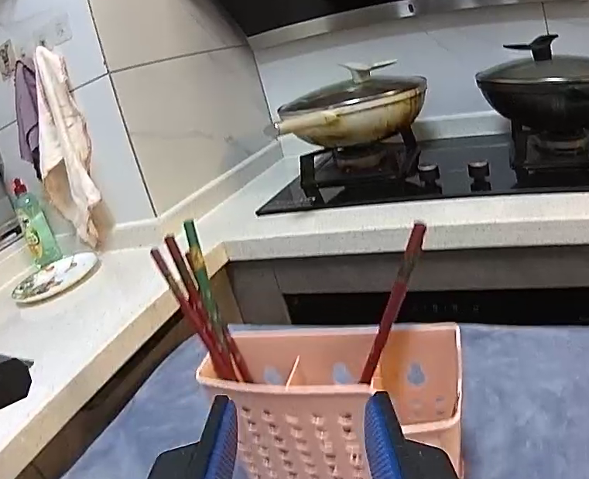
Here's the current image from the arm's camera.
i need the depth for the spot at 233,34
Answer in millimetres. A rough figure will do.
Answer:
1215
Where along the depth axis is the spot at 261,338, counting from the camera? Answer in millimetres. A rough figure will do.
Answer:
372
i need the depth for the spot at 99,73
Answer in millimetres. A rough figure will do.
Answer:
821
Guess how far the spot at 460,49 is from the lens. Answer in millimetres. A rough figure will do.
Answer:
1095
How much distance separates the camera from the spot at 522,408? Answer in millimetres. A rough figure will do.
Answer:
400
